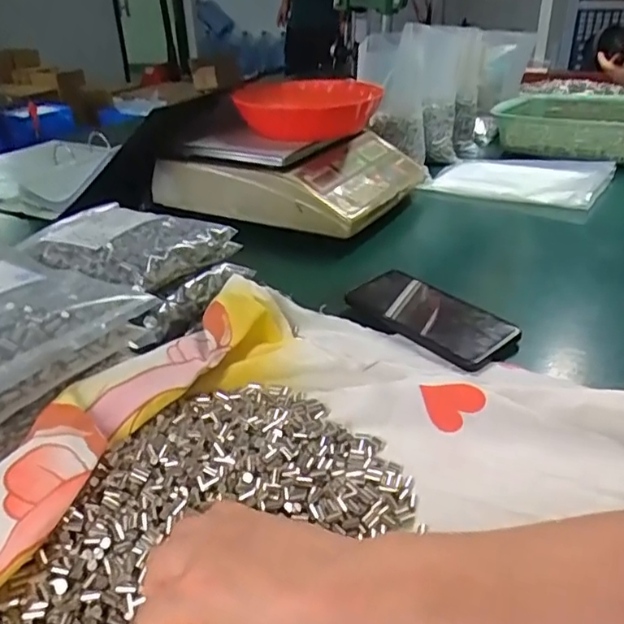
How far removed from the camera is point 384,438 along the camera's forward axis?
436mm

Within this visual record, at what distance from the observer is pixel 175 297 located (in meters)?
0.52

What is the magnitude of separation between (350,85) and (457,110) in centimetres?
29.5

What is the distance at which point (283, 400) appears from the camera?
1.544ft

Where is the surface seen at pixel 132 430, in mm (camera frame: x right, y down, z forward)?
(-131, 86, 432)

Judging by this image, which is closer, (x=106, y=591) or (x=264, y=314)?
(x=106, y=591)

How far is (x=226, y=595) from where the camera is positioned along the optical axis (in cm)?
24.9

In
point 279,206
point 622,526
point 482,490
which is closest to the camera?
point 622,526

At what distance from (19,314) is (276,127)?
50.6 cm

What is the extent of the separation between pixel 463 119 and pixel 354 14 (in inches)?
23.69

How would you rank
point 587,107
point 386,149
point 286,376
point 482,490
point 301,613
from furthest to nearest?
1. point 587,107
2. point 386,149
3. point 286,376
4. point 482,490
5. point 301,613

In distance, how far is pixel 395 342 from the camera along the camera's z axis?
1.799ft

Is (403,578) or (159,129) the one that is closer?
(403,578)

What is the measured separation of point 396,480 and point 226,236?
0.29m

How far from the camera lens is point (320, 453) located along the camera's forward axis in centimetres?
40.4

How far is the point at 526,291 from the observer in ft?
2.09

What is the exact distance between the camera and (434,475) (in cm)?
39.7

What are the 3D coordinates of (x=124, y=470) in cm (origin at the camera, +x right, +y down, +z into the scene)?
(-12.4, 10.5, 39.3)

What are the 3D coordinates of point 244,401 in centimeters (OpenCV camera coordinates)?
(-5.3, 7.0, 46.5)

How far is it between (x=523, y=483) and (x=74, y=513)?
0.28 m

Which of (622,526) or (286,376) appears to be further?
(286,376)

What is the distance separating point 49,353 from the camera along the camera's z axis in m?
0.40

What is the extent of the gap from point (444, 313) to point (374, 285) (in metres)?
0.08
